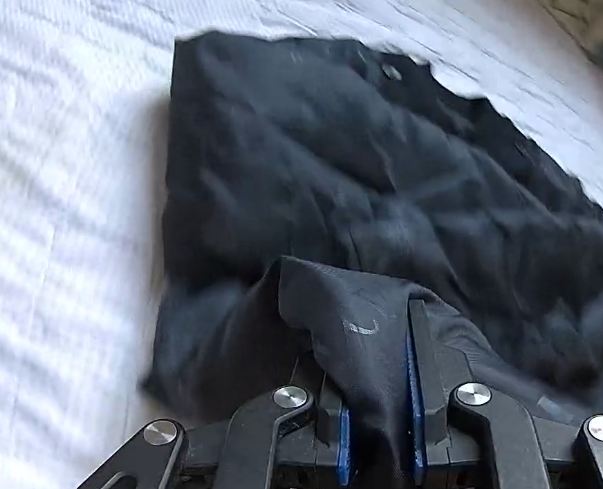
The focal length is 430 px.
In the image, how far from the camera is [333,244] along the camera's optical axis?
26.3cm

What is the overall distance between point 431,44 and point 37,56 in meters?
0.456

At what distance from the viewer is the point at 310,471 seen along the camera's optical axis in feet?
0.230

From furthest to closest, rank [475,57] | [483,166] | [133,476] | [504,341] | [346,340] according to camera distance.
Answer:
1. [475,57]
2. [483,166]
3. [504,341]
4. [346,340]
5. [133,476]

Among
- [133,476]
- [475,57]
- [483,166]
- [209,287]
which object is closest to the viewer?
[133,476]

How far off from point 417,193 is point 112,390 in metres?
0.258

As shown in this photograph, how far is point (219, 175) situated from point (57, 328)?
14.3 cm

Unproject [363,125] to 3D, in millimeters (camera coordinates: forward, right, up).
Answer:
(308, 45, 90)

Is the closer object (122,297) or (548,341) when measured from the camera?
(122,297)

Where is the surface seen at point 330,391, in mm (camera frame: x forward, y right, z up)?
(87, 5, -32)

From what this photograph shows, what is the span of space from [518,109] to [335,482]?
1.911 feet

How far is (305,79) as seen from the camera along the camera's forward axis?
0.298 m

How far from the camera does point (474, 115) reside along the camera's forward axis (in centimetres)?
44.7

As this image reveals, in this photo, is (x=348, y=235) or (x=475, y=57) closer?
(x=348, y=235)

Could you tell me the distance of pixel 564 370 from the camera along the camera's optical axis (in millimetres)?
308

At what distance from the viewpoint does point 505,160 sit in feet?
1.387

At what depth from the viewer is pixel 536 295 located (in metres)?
0.319

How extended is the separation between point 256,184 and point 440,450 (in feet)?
0.681

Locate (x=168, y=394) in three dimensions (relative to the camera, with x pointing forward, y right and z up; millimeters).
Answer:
(222, -77, -84)

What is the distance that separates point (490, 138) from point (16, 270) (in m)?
0.471

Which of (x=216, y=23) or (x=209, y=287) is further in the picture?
(x=216, y=23)

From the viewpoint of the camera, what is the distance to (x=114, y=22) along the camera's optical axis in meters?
0.319

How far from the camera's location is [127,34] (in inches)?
12.60
